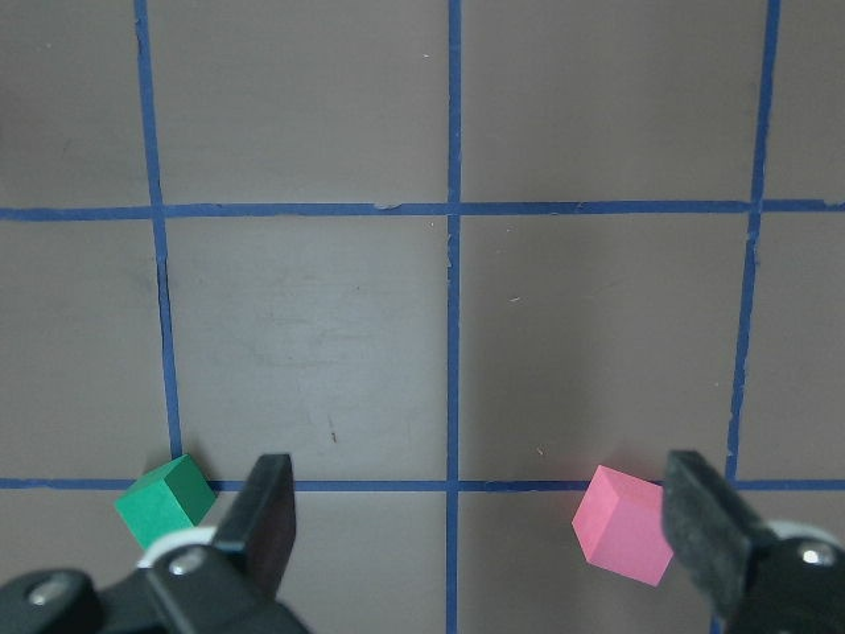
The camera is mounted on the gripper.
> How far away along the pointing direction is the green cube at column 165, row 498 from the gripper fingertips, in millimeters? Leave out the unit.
288
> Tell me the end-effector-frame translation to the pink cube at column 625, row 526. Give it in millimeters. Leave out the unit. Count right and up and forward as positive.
128, -182, 280
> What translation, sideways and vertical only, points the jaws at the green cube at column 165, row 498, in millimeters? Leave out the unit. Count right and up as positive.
-227, -168
